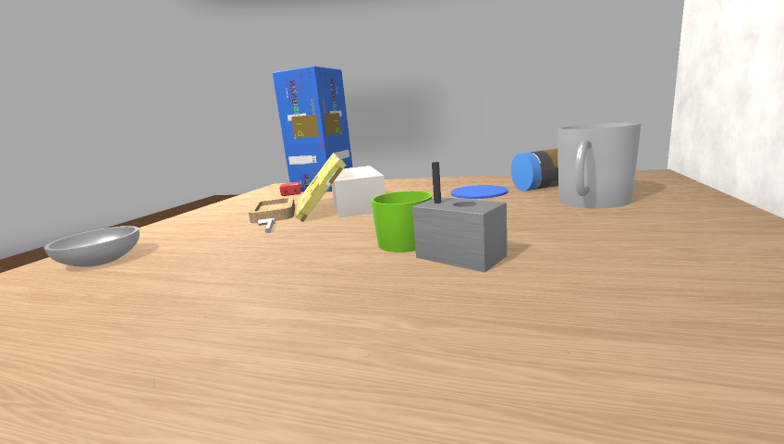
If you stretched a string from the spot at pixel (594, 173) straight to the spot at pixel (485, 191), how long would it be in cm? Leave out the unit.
18
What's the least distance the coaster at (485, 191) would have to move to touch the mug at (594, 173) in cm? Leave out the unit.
9
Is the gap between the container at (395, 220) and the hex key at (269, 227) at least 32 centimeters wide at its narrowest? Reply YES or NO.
NO.
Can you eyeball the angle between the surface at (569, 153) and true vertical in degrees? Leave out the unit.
2
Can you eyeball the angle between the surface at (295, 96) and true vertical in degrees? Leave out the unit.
0
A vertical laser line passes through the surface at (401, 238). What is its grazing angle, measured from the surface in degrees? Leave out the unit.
4
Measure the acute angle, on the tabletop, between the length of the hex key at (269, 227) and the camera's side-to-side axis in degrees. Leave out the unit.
78
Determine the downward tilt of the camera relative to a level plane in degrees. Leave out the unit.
15
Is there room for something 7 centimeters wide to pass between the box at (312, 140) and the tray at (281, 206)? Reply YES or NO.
YES.
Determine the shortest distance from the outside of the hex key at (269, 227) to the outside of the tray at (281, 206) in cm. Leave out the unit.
1
